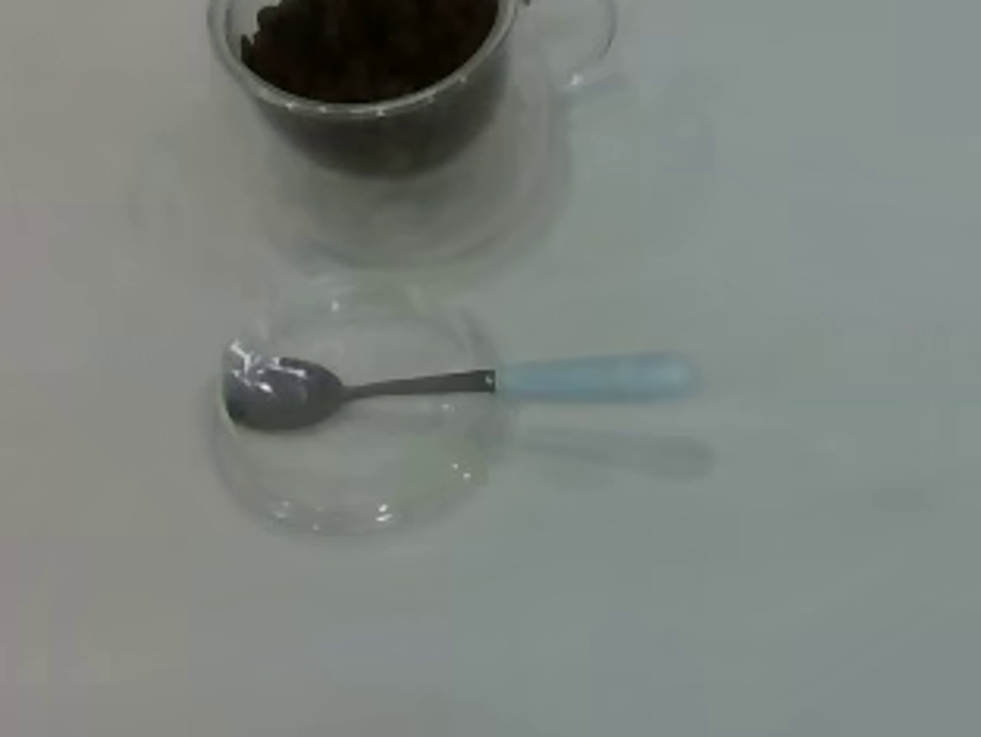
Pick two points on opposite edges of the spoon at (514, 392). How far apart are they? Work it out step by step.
Real size: about 13.7 cm
Edge pixels: (224, 395), (691, 391)
Size in the image = sqrt((691 - 224)^2 + (395 - 391)^2) = 467 px
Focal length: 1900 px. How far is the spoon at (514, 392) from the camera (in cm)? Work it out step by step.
Distance from the camera = focal length * real size / size in the image = 1900 * 13.7 / 467 = 55.7 cm
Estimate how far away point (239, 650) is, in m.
0.524
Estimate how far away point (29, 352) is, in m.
0.577
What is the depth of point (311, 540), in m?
0.542
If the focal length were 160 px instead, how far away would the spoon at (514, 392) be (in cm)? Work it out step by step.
Distance from the camera = focal length * real size / size in the image = 160 * 13.7 / 467 = 4.7 cm
